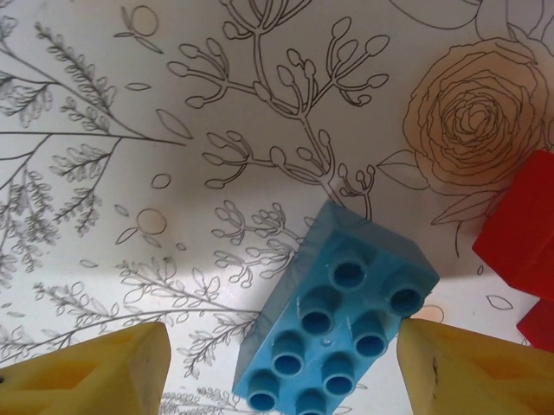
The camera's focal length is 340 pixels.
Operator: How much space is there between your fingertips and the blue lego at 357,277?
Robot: 3 cm
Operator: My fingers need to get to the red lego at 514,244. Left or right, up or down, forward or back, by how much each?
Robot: right 6 cm / up 3 cm / forward 0 cm
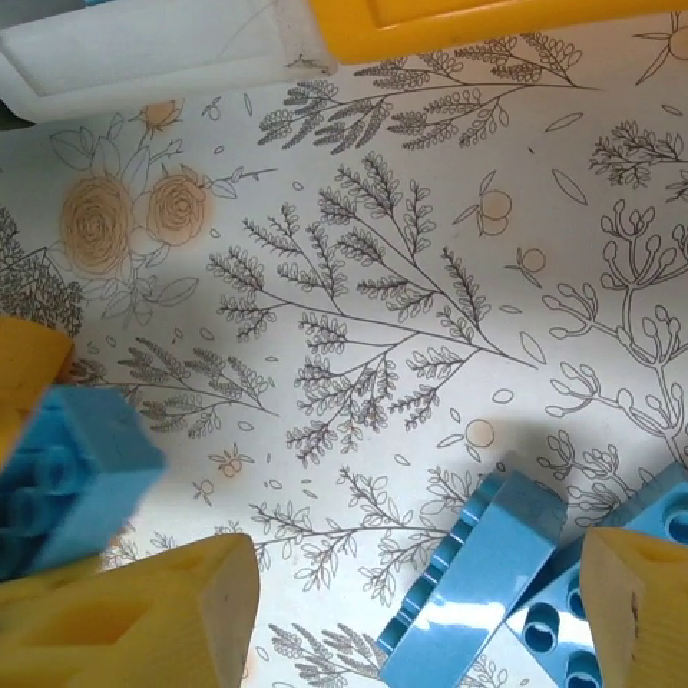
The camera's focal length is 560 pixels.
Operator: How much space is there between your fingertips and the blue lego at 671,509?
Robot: 8 cm
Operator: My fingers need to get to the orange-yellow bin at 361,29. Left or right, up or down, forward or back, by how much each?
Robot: left 1 cm / up 8 cm / forward 9 cm
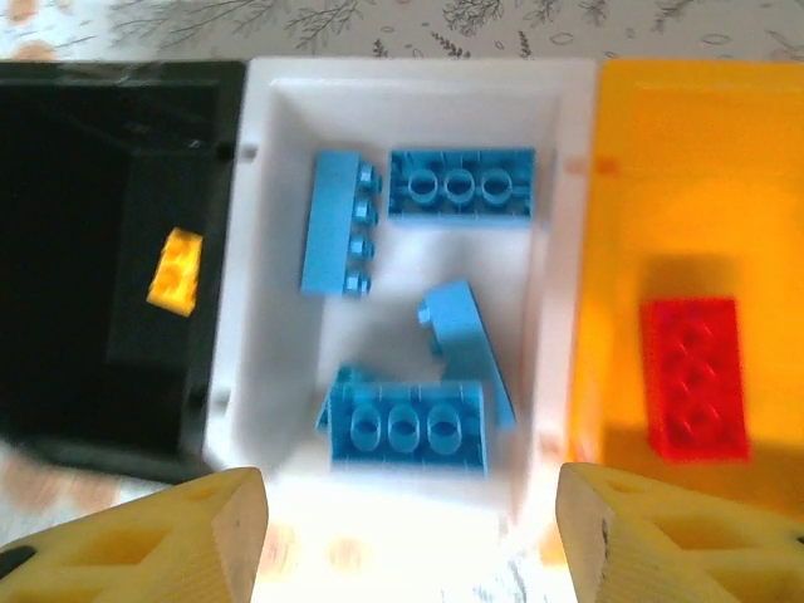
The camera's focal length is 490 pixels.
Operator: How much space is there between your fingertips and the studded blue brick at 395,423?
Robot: 10 cm
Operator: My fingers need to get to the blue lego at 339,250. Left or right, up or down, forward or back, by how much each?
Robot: left 3 cm / up 0 cm / forward 13 cm
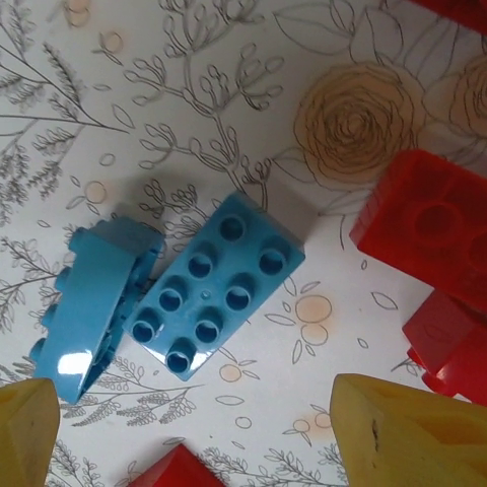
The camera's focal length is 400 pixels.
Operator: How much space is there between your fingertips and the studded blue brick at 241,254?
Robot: 5 cm
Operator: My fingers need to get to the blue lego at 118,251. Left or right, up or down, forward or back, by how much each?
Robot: left 2 cm / up 2 cm / forward 4 cm
